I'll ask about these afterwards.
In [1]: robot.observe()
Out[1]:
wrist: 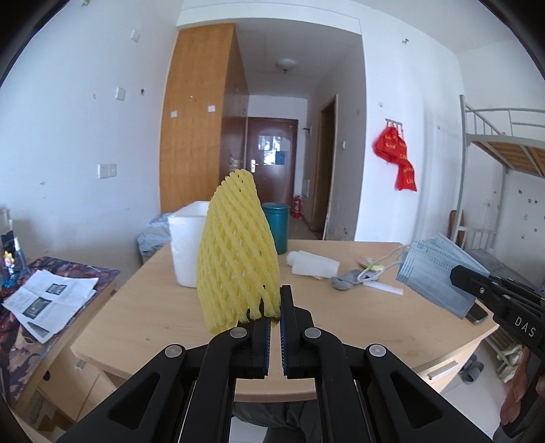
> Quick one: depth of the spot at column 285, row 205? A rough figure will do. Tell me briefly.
Maybe 0.6 m.
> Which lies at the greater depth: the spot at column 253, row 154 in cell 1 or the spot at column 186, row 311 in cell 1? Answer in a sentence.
My answer is the spot at column 253, row 154 in cell 1.
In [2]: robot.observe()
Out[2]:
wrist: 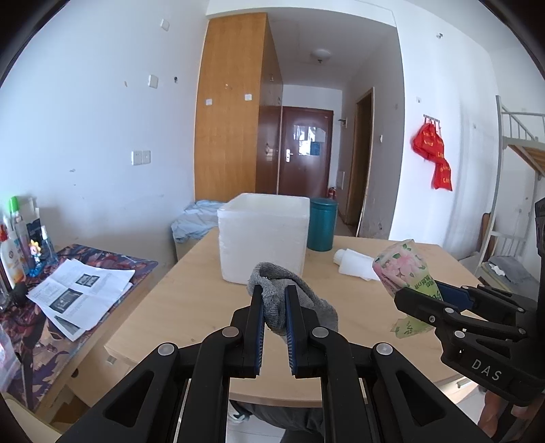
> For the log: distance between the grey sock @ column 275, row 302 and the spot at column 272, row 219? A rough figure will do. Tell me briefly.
Around 0.3 m.
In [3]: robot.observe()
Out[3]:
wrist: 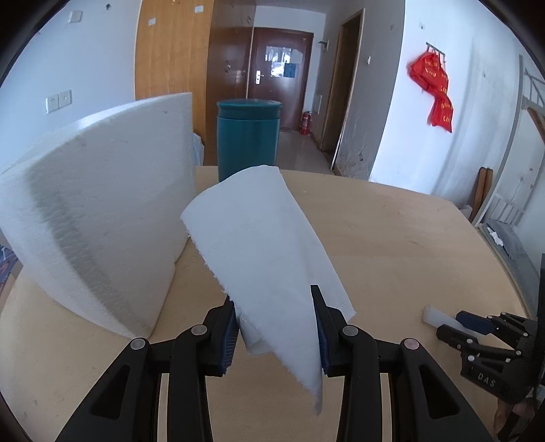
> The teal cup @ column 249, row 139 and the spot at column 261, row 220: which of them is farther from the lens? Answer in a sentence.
The teal cup @ column 249, row 139 is farther.
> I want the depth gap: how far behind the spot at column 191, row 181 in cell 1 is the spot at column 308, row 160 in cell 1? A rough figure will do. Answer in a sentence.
Depth difference is 1.9 m.
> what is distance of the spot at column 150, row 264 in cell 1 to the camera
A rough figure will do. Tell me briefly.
Somewhere near 0.5 m.
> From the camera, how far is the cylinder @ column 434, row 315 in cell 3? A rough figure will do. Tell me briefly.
Close to 0.2 m.
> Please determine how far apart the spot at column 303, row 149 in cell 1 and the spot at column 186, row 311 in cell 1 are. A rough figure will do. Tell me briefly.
About 4.2 m.
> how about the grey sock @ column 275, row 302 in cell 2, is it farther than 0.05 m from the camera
yes
